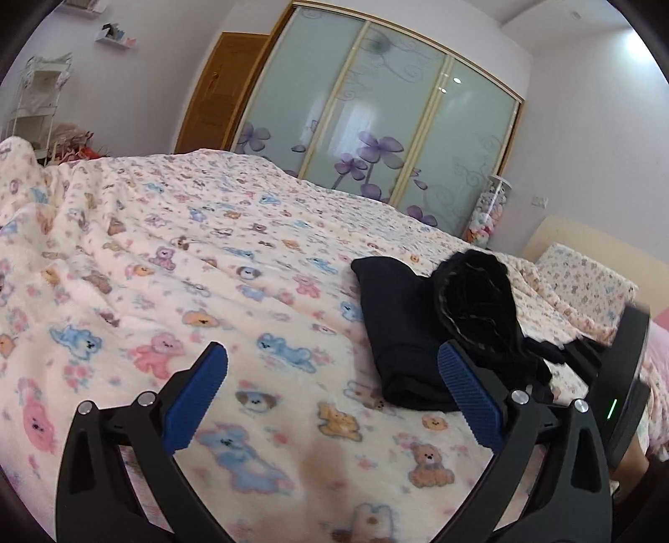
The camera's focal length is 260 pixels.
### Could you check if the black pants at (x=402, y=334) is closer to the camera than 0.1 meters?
Nope

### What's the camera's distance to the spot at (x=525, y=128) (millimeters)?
1662

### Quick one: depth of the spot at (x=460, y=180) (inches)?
82.1

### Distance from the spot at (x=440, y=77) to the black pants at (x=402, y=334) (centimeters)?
253.8

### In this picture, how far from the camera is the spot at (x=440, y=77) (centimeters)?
169.4

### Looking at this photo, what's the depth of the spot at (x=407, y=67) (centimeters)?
168.1

